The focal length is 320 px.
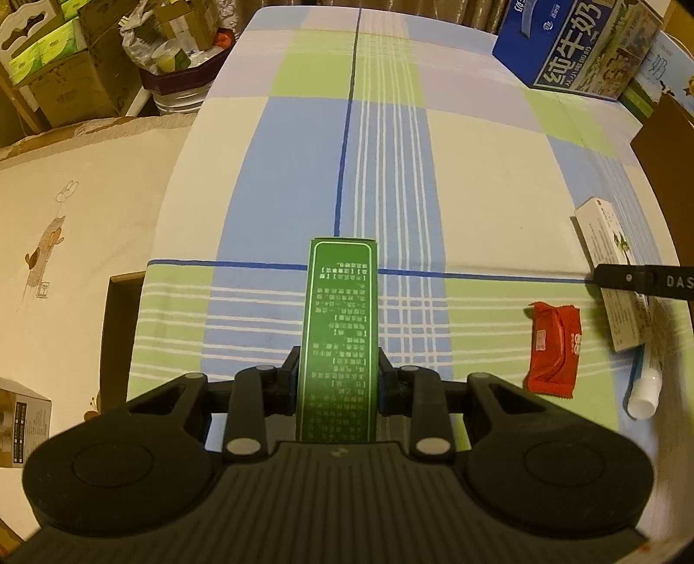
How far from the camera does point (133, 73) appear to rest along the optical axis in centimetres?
70.5

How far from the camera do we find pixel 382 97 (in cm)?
27.5

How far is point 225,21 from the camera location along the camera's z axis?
1.063 m

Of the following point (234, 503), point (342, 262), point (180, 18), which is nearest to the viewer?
point (234, 503)

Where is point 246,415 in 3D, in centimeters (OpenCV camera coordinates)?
(-2.3, 3.5, 7.3)

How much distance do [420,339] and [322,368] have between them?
8.1 centimetres

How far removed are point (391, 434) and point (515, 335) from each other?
0.341 feet

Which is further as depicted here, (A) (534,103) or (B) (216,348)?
(A) (534,103)

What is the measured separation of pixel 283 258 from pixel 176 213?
8.9 cm

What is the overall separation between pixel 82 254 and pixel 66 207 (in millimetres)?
174

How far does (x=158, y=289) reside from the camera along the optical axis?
0.609ft

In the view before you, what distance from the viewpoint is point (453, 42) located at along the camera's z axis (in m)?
0.354

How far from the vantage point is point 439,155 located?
24.7cm

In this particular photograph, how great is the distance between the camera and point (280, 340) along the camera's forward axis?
0.180m

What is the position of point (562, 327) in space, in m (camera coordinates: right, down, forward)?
(0.141, 0.033, 0.169)

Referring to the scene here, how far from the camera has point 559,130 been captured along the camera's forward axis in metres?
0.289

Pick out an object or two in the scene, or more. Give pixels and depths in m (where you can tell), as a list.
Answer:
- checked cloth [477,182]: 0.238 m
- cream quilt [87,226]: 0.509 m
- bin [182,78]: 0.676 m
- blue milk carton case [577,44]

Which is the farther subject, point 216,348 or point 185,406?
point 216,348
